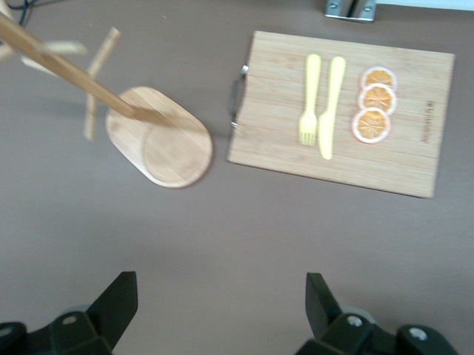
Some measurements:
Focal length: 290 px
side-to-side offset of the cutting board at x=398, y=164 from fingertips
Maybe 264 millimetres to the right.
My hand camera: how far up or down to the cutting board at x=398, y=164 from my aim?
Should be 62 millimetres up.
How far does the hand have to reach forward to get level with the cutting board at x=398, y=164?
297 millimetres along the approach axis.
